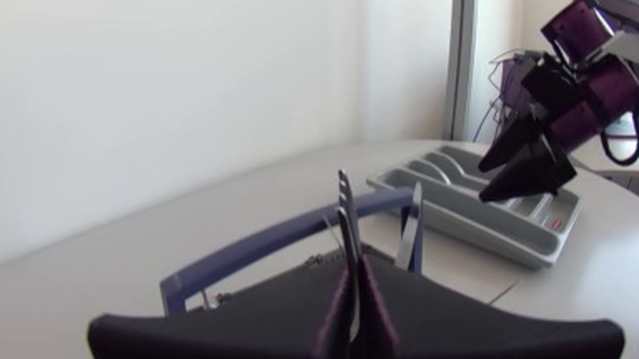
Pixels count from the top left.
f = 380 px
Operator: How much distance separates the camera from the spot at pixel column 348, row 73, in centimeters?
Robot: ~101.5 centimeters
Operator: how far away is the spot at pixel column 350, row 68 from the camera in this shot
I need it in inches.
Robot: ~39.9 inches
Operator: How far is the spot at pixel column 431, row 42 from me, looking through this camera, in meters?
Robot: ~1.256 meters
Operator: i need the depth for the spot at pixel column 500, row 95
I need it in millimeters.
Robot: ~1439 millimeters
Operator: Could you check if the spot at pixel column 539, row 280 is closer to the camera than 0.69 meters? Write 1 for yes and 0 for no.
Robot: 1
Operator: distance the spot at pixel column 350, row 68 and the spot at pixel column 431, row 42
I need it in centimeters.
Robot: ~44.3 centimeters
